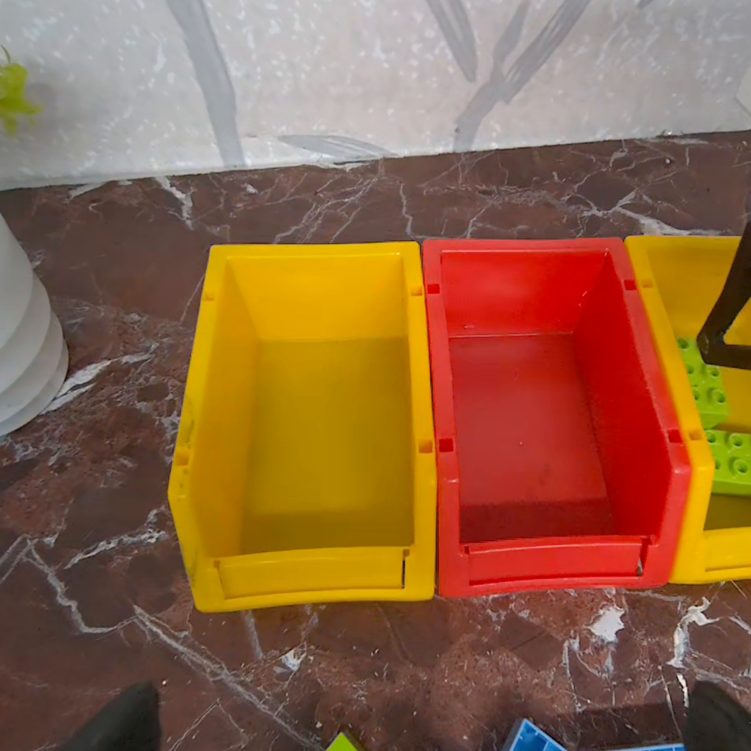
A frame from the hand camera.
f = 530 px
1. What's the red bin's width? Answer in meters.
0.120 m
2. How long is the red bin at its longest point? Answer in meters.
0.182 m
